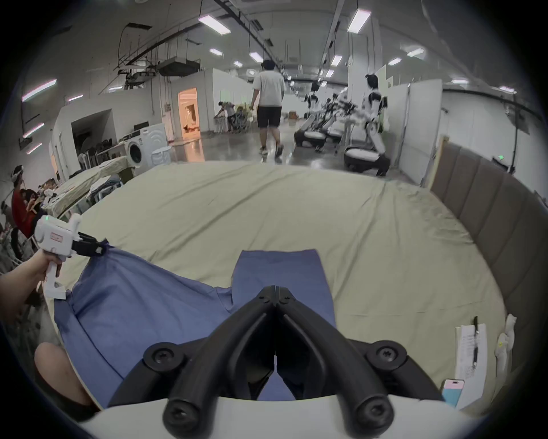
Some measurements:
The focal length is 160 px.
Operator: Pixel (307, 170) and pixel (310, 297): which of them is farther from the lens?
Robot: Pixel (307, 170).
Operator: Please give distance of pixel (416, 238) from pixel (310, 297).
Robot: 39.9 cm.
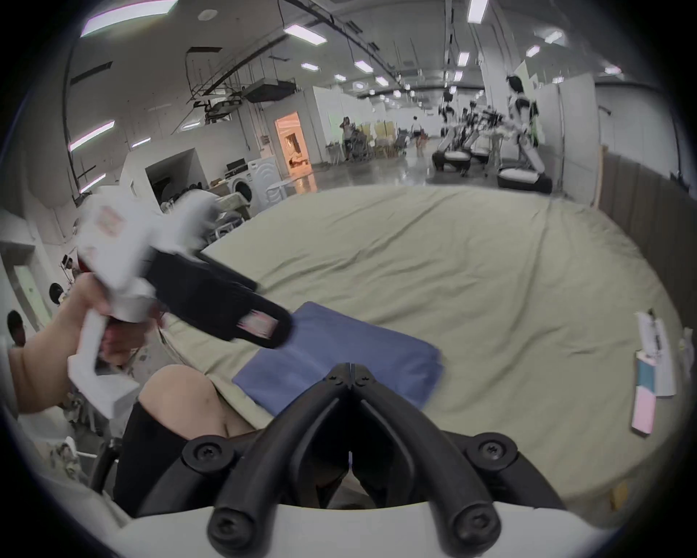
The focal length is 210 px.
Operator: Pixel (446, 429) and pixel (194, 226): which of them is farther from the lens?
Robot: Pixel (446, 429).
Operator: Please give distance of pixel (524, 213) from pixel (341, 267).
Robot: 68.9 cm.
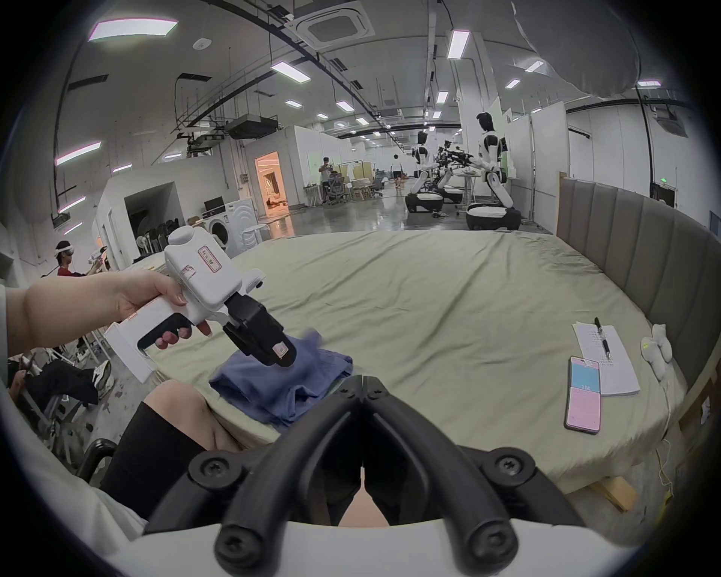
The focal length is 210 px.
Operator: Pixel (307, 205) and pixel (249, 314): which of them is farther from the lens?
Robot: Pixel (307, 205).
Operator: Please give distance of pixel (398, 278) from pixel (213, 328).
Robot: 59.7 cm.
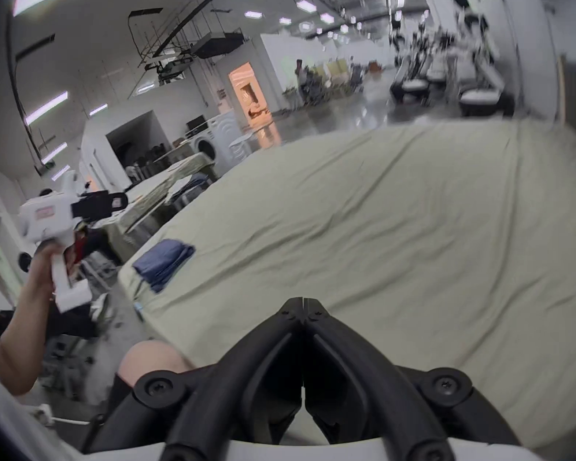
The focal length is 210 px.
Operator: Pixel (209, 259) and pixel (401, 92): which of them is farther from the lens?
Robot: Pixel (401, 92).
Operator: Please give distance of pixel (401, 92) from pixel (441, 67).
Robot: 188.5 cm.
